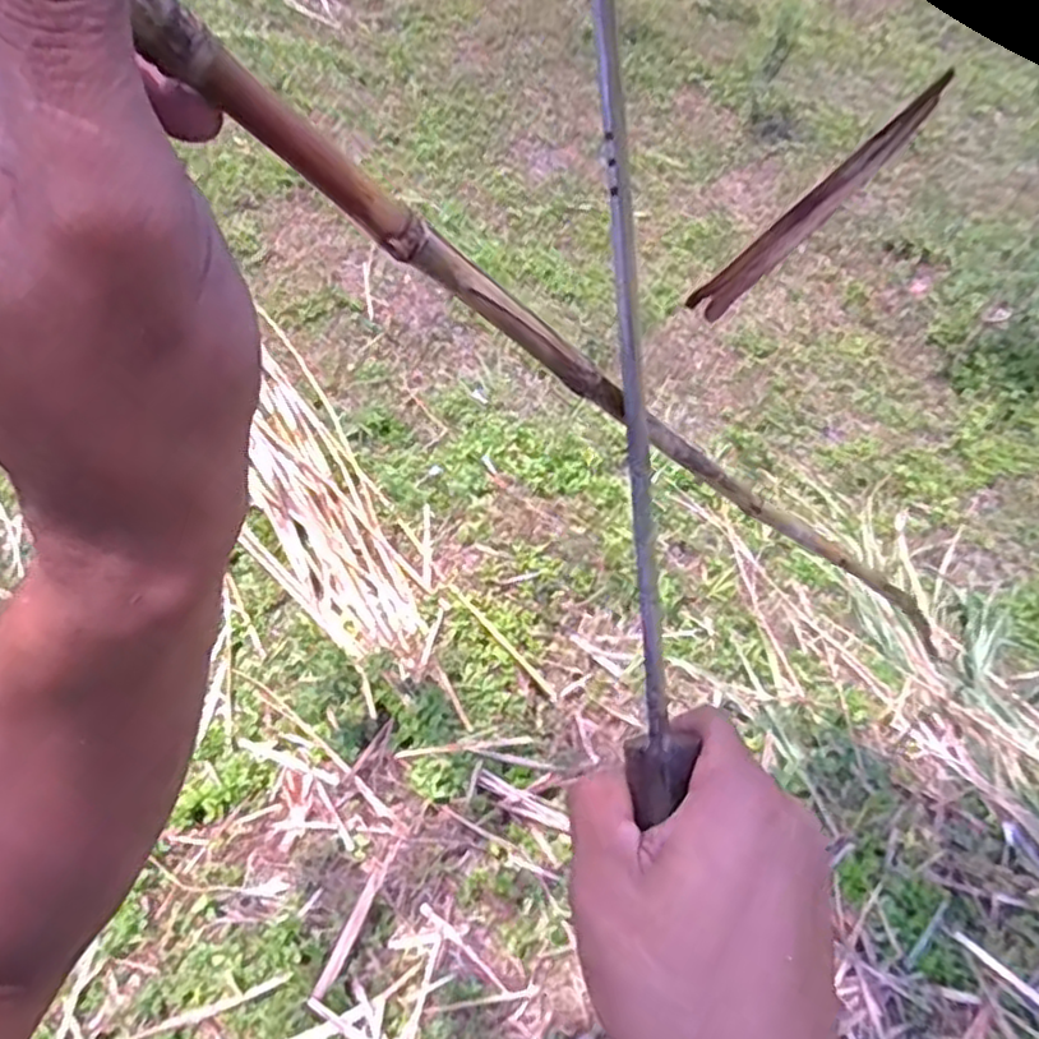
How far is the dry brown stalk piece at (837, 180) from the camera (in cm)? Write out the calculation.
Edges: (690, 309), (954, 74)
Physical size ≈ 10.1 cm
Size in pixels = sqrt((954 - 690)^2 + (309 - 74)^2) = 353 px
Focal length ≈ 820 px
Distance = focal length * physical size / size in pixels = 820 * 10.1 / 353 = 23.5 cm
